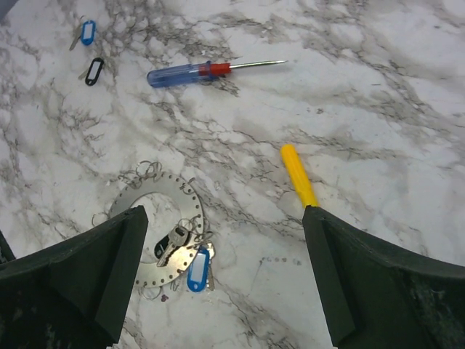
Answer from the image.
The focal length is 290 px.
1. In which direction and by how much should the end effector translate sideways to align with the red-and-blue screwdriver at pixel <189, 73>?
Left 5.1 centimetres.
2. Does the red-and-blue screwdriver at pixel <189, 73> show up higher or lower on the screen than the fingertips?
Higher.
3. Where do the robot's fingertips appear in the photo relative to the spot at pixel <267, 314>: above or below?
Above.
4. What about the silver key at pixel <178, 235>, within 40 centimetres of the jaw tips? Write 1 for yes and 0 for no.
1
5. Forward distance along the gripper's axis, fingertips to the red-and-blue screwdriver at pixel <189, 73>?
26.1 centimetres.
